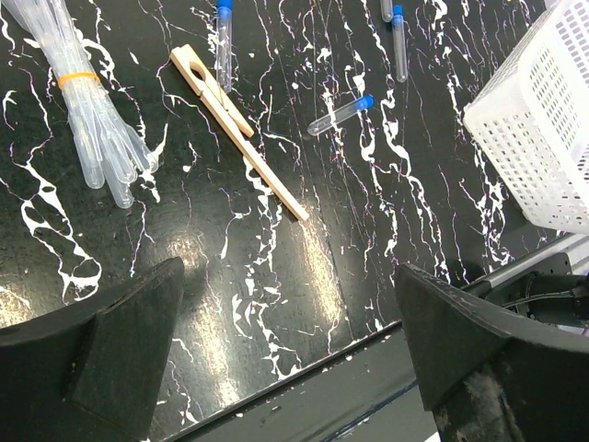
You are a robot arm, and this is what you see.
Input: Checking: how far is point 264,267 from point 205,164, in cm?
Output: 10.1 centimetres
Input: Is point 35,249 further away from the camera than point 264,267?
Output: No
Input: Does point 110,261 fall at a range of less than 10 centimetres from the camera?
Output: No
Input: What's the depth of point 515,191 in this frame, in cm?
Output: 46.4 centimetres
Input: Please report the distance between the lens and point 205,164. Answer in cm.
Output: 30.0 centimetres
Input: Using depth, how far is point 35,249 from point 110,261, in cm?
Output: 4.7 centimetres
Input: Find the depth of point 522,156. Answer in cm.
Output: 40.2 centimetres
